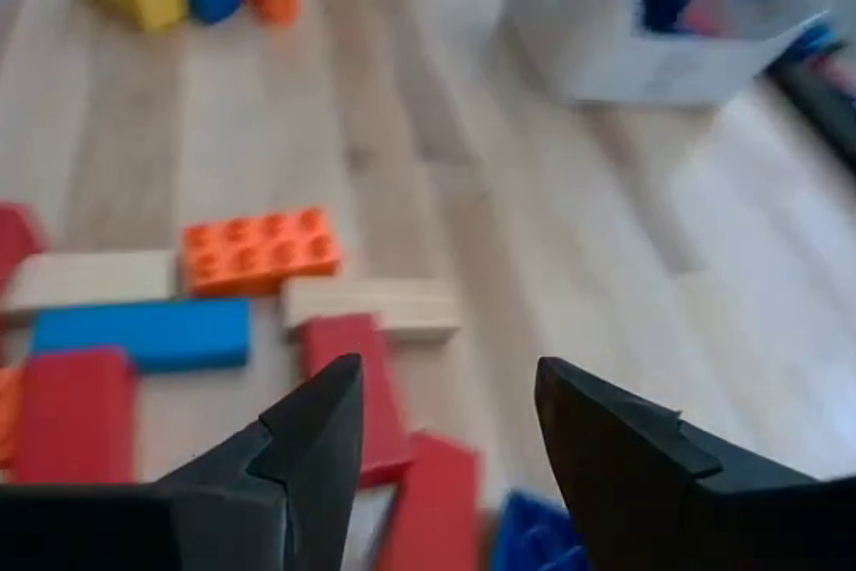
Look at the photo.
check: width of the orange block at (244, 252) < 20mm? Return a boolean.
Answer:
false
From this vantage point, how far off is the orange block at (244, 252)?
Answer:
Depth: 215mm.
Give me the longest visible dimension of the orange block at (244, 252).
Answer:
Best guess, 63mm.
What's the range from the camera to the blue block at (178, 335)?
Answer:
196mm from the camera.
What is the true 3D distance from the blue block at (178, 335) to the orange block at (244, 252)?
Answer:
~43mm
